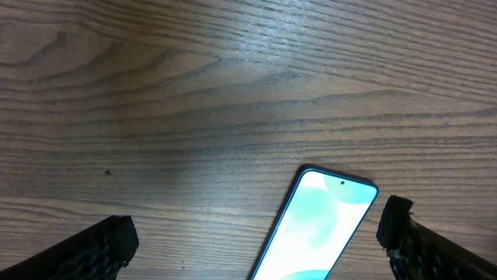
How far the fingers are from the phone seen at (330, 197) in meters? Format: JSON
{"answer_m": 0.137}
